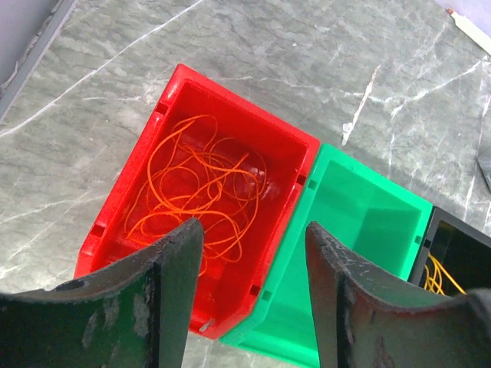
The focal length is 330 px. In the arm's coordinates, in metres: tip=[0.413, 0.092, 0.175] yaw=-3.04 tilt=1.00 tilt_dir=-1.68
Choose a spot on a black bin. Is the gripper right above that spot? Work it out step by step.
Black bin: at (479, 261)
Going straight down, the gripper lands at: (202, 217)
Gap right in the picture ≈ 0.284 m
Gap up in the picture ≈ -0.042 m
Picture right, in the arm's axes = (cos(yaw), sin(yaw)) = (cos(-3.04), sin(-3.04)) = (-0.995, -0.101)
Picture up, in the arm's axes = (-sin(yaw), cos(yaw)) = (0.101, -0.995)
Move = gap right × picture right + gap up × picture up = 0.284 × (-0.995, -0.101) + (-0.042) × (0.101, -0.995) = (-0.287, 0.013) m
Goal = tip + move = (0.413, 0.092) + (-0.287, 0.013) = (0.126, 0.105) m
Distance to move = √((-0.287)² + 0.013²) = 0.287 m
Lined up (within 0.02 m)? 0.287 ≥ 0.02, so no
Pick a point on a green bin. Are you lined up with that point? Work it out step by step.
Green bin: at (370, 212)
Going straight down, the gripper lands at: (202, 217)
Gap right in the picture ≈ 0.173 m
Gap up in the picture ≈ 0.008 m
Picture right, in the arm's axes = (cos(yaw), sin(yaw)) = (cos(-3.04), sin(-3.04)) = (-0.995, -0.101)
Picture up, in the arm's axes = (-sin(yaw), cos(yaw)) = (0.101, -0.995)
Move = gap right × picture right + gap up × picture up = 0.173 × (-0.995, -0.101) + 0.008 × (0.101, -0.995) = (-0.171, -0.025) m
Goal = tip + move = (0.413, 0.092) + (-0.171, -0.025) = (0.242, 0.067) m
Distance to move = √((-0.171)² + (-0.025)²) = 0.173 m
Lined up (within 0.02 m)? 0.173 ≥ 0.02, so no
